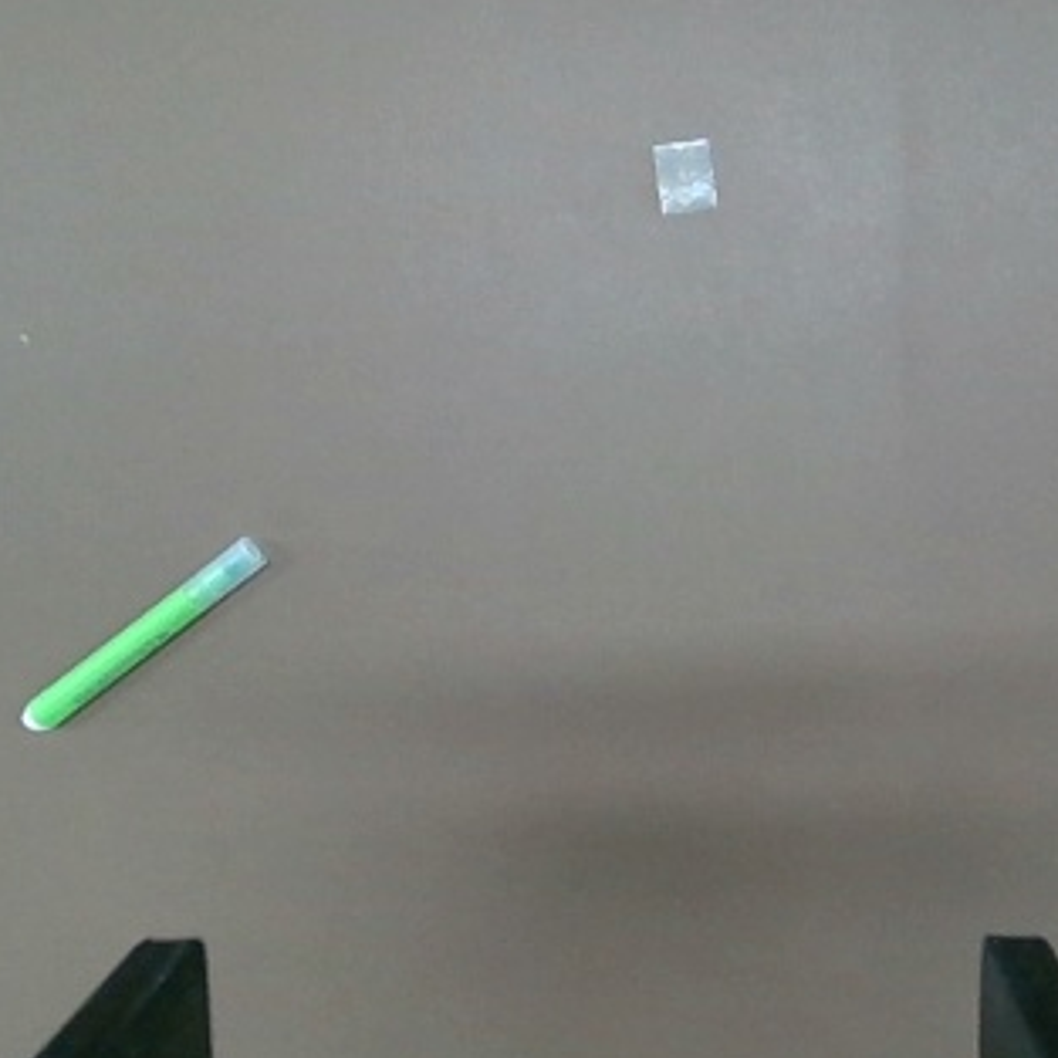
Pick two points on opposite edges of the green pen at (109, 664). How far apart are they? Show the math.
Actual size ≈ 13.4 cm
Endpoints: (27, 728), (257, 550)
Size in the image = sqrt((257 - 27)^2 + (728 - 550)^2) = 291 px
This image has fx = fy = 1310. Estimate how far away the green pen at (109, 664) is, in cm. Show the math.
Depth = focal length * actual size / size in the image = 1310 * 13.4 / 291 = 60.3 cm
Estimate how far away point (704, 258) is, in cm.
54.7
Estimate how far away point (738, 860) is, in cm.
57.0
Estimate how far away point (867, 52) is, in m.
0.535
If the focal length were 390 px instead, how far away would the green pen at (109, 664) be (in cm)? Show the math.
Depth = focal length * actual size / size in the image = 390 * 13.4 / 291 = 18.0 cm
